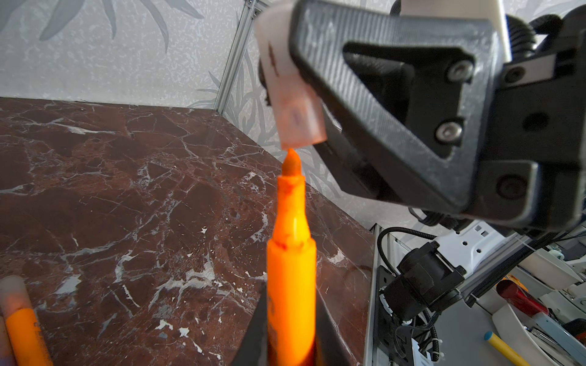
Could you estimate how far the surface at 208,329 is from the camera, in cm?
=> I'd estimate 24 cm.
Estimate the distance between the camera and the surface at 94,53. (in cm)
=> Close to 44 cm.
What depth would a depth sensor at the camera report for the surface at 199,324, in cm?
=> 24 cm.
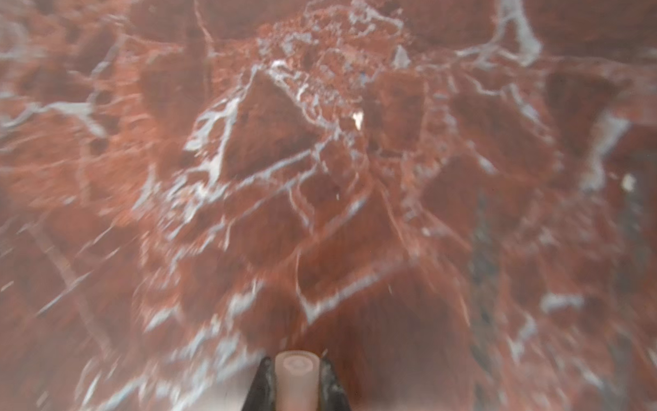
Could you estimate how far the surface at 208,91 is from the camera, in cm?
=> I'd estimate 12 cm.
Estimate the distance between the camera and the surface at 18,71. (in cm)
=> Close to 11 cm.
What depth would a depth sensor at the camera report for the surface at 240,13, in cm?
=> 12 cm.
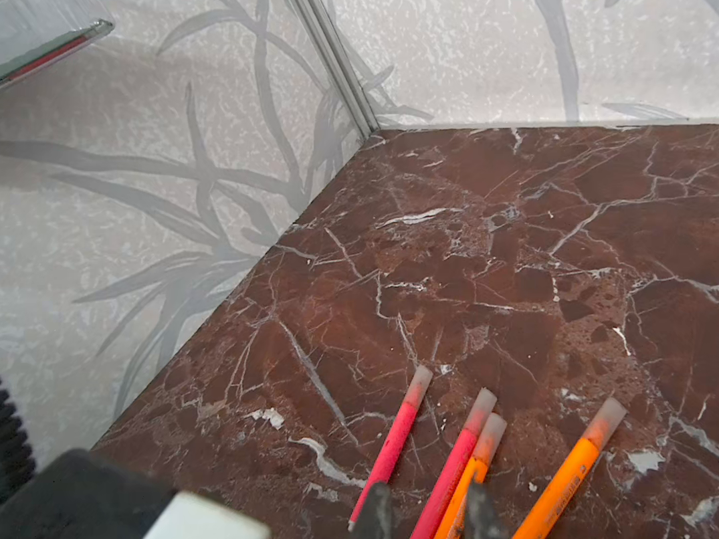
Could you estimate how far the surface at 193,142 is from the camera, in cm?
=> I'd estimate 67 cm.
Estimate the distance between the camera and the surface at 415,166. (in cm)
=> Close to 67 cm.
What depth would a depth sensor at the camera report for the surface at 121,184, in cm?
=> 62 cm.
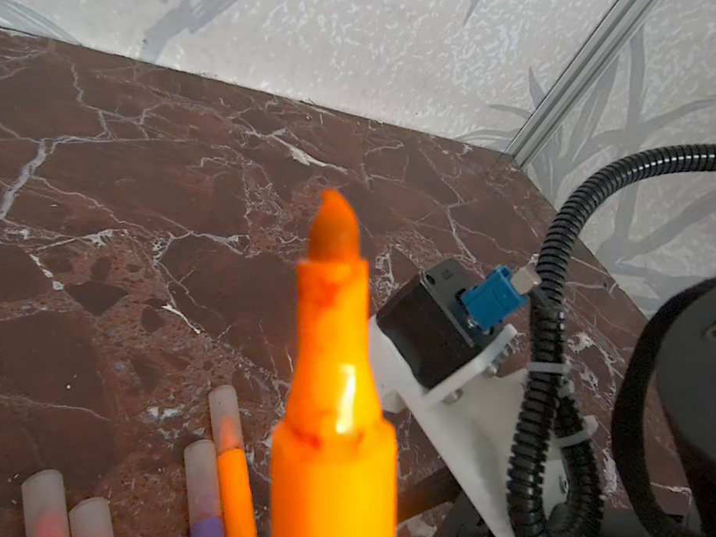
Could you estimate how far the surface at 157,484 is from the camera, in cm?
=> I'd estimate 24 cm.
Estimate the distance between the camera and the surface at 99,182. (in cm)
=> Close to 35 cm.
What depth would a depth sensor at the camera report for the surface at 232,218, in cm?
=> 40 cm.
